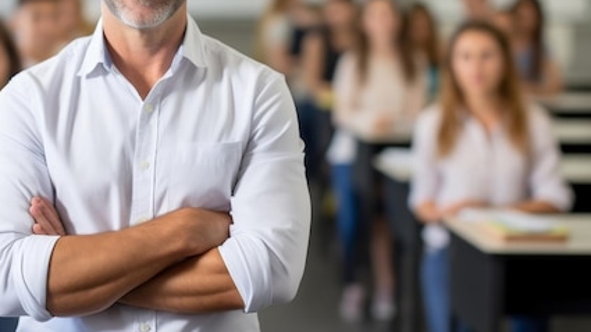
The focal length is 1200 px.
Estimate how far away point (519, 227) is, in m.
3.658
